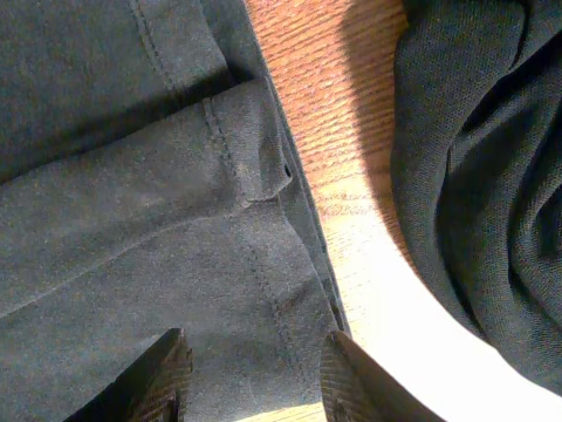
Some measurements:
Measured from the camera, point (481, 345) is 7 inches away.
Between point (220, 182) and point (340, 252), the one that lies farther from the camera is point (340, 252).
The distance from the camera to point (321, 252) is 6 inches.
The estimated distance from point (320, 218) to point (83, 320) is 4 inches.
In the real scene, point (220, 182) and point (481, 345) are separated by 6 inches, point to point.
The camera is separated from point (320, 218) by 6 inches.
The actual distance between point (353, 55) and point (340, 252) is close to 3 inches.
